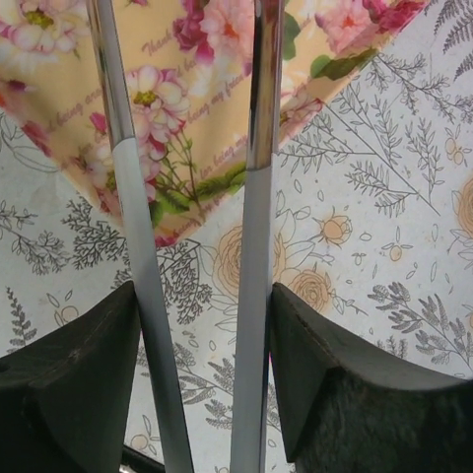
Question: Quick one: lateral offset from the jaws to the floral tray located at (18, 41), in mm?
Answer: From here, 73 mm to the left.

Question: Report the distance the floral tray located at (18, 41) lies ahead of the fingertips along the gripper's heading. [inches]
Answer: Around 3.4 in to go.

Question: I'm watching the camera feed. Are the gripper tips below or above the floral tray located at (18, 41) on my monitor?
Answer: In the image, the gripper tips are below the floral tray located at (18, 41).

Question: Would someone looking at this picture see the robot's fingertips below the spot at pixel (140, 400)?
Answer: No.

